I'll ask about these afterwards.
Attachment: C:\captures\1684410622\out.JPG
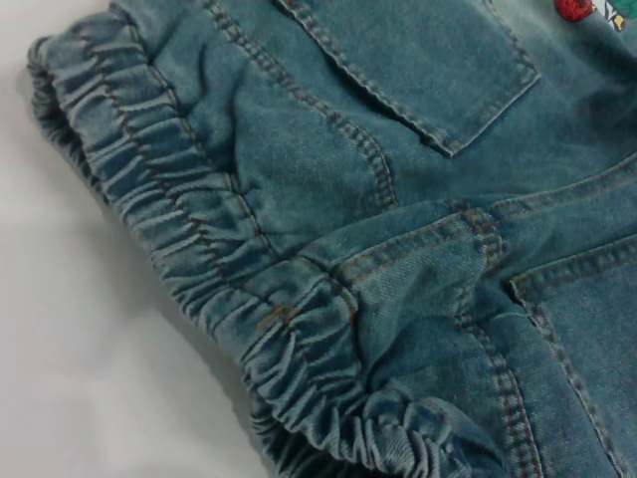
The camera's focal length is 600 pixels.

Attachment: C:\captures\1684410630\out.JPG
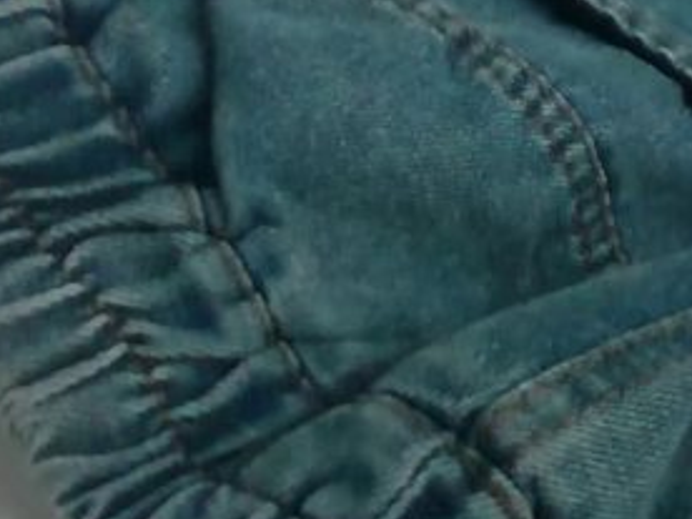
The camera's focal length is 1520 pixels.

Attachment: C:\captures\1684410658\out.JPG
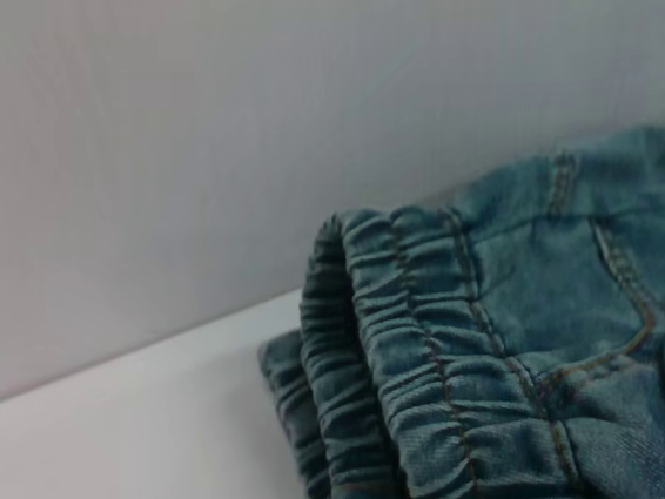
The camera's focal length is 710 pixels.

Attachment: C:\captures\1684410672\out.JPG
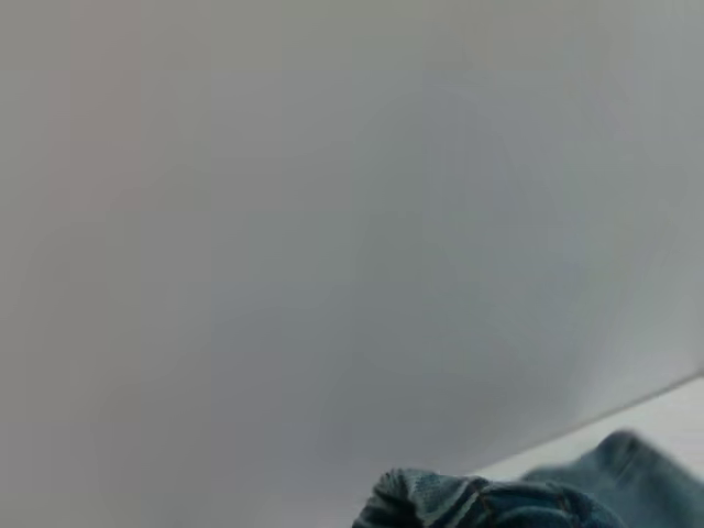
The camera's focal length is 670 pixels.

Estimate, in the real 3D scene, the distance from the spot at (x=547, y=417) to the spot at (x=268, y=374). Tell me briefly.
I'd say 0.252 m.
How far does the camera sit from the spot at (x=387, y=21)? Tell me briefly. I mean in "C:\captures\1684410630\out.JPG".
Approximately 0.325 m.
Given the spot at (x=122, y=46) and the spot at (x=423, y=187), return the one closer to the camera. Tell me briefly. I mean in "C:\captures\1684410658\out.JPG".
Pretty sure it's the spot at (x=122, y=46).
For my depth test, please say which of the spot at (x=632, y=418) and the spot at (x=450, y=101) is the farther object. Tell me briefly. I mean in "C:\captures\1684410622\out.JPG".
The spot at (x=450, y=101), it's more distant.
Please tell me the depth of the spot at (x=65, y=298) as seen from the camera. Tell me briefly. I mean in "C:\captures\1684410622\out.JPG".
Looks like 0.279 m.
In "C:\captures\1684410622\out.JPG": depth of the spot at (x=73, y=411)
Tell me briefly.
It's about 0.262 m away.
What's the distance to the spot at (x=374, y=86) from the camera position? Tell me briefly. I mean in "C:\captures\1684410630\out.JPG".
Roughly 0.314 m from the viewpoint.
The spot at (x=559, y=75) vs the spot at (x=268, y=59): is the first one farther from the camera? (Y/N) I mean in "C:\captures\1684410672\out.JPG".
Y.
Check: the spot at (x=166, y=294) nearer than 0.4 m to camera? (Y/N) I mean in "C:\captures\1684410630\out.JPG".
Y.
